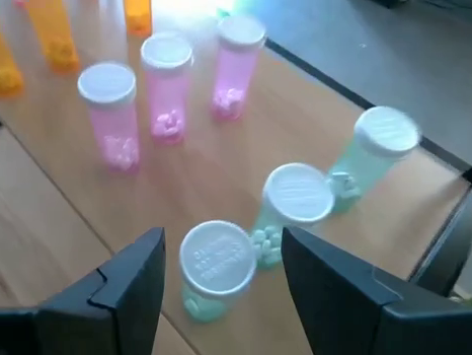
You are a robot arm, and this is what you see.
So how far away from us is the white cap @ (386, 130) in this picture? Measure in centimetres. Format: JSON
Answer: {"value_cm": 14.7}
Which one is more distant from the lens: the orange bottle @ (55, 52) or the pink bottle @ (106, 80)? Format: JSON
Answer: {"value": "orange bottle"}
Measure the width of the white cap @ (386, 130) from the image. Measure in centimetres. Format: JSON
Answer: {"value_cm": 2.7}
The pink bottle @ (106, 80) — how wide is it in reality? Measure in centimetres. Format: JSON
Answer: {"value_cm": 2.2}
